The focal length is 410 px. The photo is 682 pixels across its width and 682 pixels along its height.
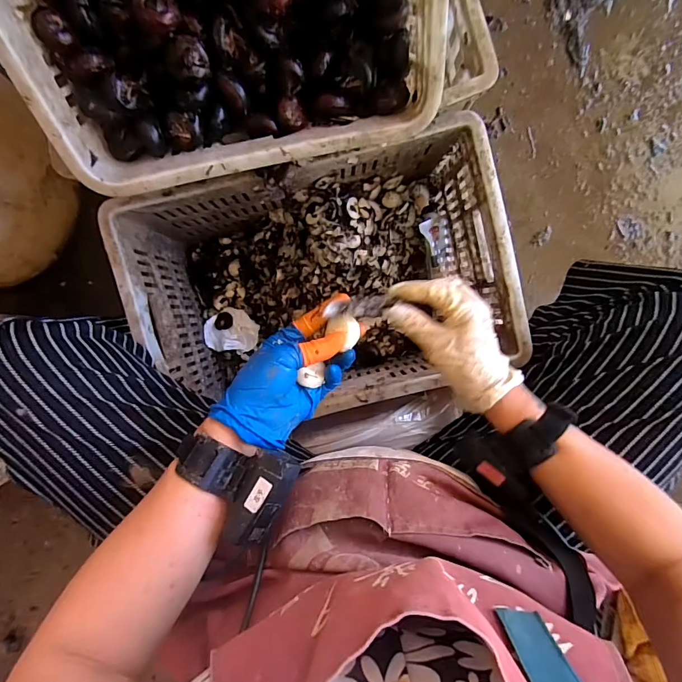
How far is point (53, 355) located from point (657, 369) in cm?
55.7

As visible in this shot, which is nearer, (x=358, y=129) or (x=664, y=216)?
(x=358, y=129)

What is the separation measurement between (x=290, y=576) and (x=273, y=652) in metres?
0.090

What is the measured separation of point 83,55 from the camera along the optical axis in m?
0.353

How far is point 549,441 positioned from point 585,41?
798 mm

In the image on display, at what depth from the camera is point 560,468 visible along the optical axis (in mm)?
333

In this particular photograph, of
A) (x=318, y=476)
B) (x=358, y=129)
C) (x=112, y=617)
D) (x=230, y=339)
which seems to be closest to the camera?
(x=112, y=617)

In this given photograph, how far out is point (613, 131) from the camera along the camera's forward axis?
75.1cm

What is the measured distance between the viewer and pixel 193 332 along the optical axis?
64.8 centimetres

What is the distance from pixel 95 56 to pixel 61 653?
18.06 inches

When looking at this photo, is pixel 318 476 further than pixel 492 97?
No

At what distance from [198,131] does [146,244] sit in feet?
0.690

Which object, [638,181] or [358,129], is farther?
[638,181]

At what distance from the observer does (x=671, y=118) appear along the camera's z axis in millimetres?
751

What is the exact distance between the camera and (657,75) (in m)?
0.755

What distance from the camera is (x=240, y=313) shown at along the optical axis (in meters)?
0.717

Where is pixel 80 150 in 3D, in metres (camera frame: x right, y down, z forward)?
(-0.238, -0.174, 0.369)

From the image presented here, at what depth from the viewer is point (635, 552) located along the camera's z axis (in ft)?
0.947

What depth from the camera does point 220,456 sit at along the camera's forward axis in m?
0.309

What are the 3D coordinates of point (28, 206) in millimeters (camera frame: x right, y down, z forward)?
(-460, -198, 596)

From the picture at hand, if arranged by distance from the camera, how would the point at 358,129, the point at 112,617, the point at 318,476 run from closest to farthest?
the point at 112,617, the point at 318,476, the point at 358,129

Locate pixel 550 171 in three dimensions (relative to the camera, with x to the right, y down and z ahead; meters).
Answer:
(0.387, -0.313, 0.749)

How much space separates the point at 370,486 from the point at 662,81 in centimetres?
93.3
